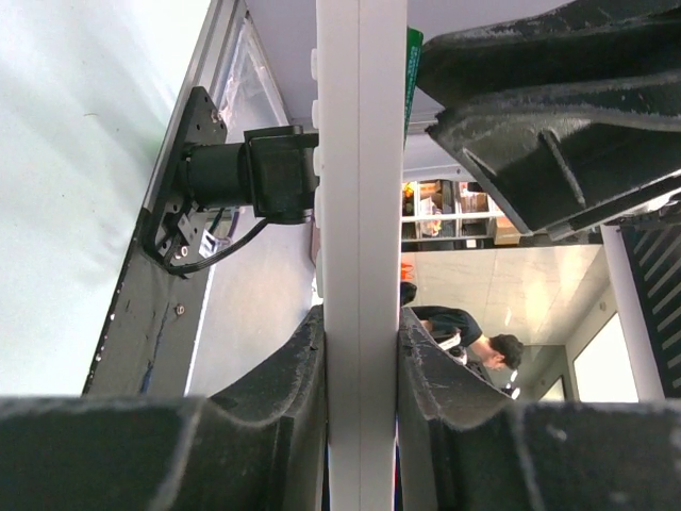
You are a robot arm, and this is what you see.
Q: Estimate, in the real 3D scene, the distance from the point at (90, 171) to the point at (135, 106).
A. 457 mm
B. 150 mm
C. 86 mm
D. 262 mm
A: C
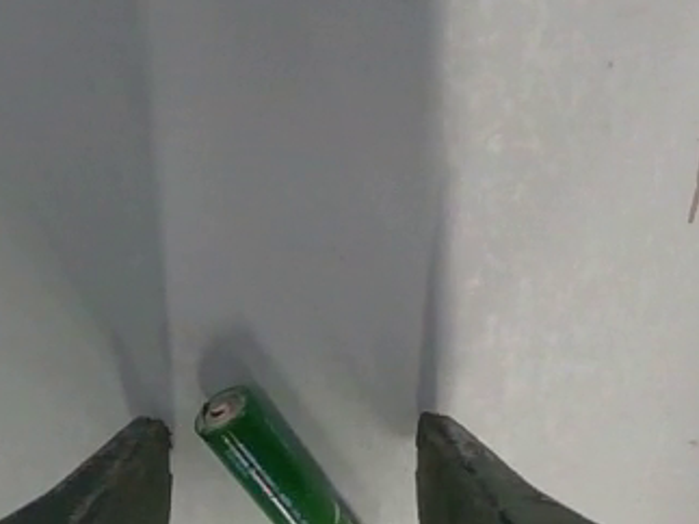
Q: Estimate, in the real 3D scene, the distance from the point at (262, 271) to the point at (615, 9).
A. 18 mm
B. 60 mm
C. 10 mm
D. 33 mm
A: B
